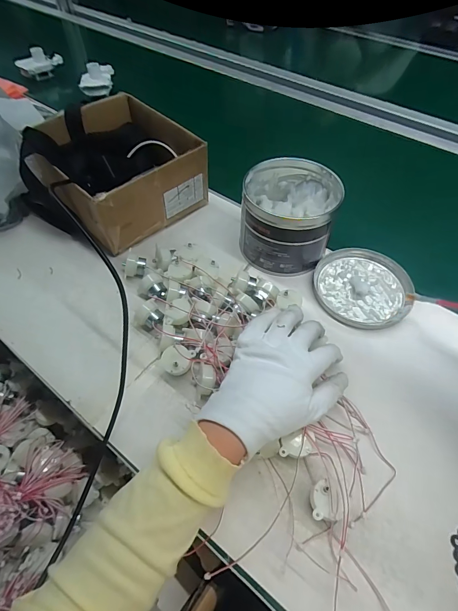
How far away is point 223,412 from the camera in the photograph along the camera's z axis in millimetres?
285

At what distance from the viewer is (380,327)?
42.0 centimetres

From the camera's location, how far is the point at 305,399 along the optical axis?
1.010ft

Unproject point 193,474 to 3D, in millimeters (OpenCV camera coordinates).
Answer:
(-28, 132, 264)

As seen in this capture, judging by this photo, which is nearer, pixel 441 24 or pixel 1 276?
pixel 1 276

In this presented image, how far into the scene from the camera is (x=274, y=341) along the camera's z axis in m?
0.34

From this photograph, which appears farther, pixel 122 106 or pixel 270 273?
pixel 122 106

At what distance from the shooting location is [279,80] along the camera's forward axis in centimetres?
85.6

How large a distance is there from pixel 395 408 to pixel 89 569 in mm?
313

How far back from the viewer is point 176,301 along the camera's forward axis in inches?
16.31

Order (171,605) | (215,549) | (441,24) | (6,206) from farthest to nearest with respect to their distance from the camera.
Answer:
(441,24) > (6,206) > (171,605) > (215,549)

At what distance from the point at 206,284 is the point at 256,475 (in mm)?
224

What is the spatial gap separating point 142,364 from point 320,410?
20.5 centimetres

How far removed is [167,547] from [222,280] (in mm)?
302

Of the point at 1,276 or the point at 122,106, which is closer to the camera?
the point at 1,276

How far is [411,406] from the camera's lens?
1.177 ft

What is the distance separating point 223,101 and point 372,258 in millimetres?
864

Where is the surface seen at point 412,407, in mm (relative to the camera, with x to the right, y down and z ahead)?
(195, 109, 358)

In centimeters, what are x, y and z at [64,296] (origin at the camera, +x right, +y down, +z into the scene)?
(-21.8, -1.2, 44.5)

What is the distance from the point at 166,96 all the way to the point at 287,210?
82.9 cm

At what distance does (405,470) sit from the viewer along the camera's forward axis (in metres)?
0.33

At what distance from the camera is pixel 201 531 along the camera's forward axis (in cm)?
29.5

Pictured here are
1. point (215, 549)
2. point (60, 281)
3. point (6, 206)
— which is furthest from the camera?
point (6, 206)
